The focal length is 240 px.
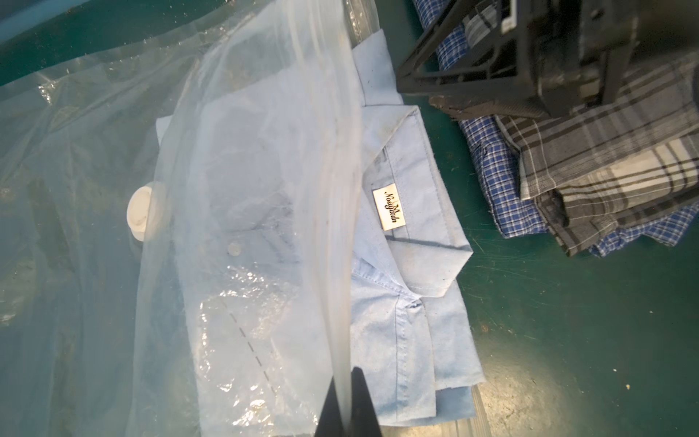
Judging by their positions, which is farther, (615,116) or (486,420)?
(486,420)

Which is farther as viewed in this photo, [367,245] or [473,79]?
[367,245]

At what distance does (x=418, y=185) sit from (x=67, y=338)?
1.135 ft

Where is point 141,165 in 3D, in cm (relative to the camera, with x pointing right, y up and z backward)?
(-20.0, 5.1, -23.7)

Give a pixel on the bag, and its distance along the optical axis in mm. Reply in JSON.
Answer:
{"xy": [75, 227], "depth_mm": 238}

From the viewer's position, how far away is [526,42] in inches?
3.67

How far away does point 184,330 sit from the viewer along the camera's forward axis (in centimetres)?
21.0

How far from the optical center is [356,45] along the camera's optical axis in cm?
21.5

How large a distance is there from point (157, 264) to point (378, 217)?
0.203m

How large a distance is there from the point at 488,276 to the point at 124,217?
0.334 meters

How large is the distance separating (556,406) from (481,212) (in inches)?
5.92

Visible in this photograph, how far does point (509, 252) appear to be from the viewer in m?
0.202

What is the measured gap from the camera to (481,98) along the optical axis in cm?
12.0

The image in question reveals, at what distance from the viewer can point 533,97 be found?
0.103 m

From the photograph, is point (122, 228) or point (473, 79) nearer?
point (473, 79)

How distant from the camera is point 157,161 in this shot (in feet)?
0.767

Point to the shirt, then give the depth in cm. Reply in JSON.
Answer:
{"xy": [416, 235], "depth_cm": 19.5}

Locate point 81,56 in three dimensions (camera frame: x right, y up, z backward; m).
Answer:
(-0.280, 0.162, -0.257)

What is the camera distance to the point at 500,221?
18.6 cm
